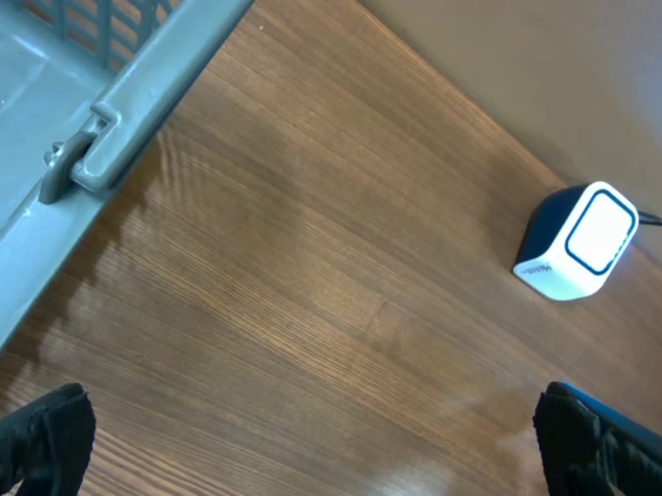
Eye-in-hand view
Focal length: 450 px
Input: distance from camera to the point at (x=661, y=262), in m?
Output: 0.661 m.
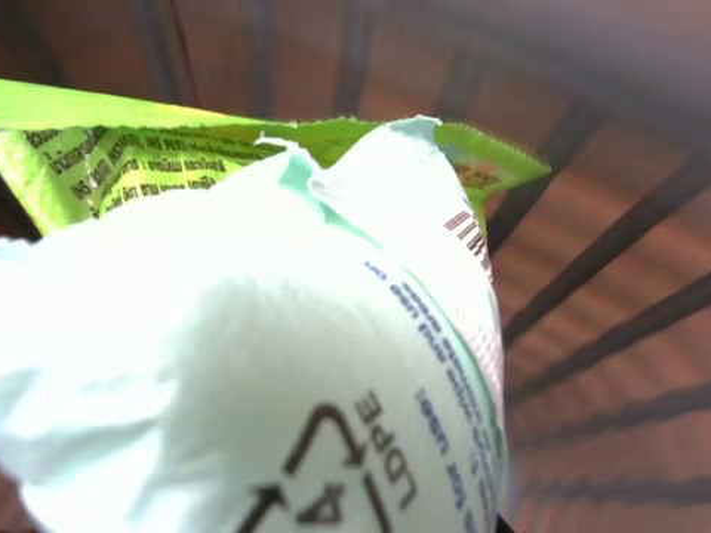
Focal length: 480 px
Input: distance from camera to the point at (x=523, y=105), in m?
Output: 0.419 m.
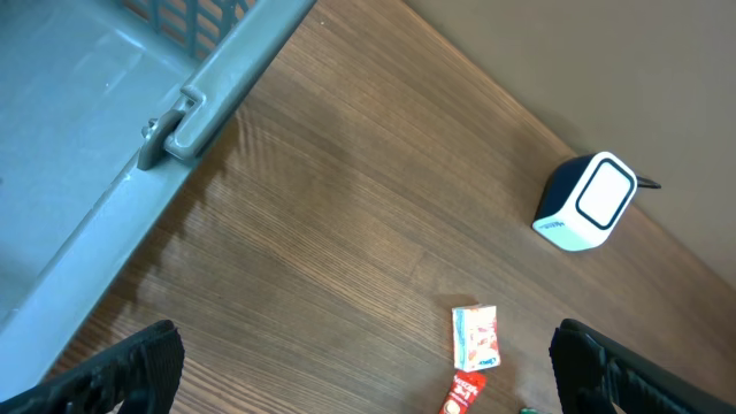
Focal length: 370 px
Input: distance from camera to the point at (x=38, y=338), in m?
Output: 0.187 m.
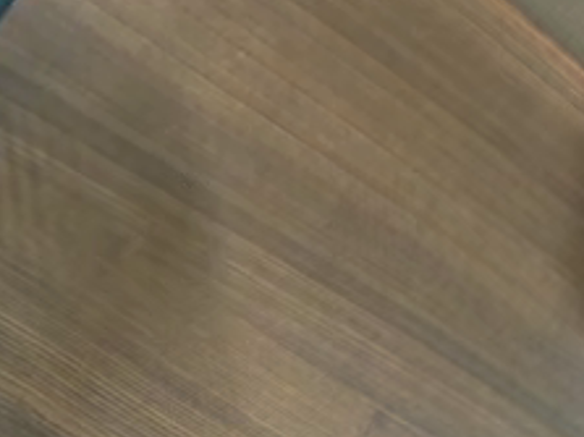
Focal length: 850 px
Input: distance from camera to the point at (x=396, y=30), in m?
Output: 0.529 m.
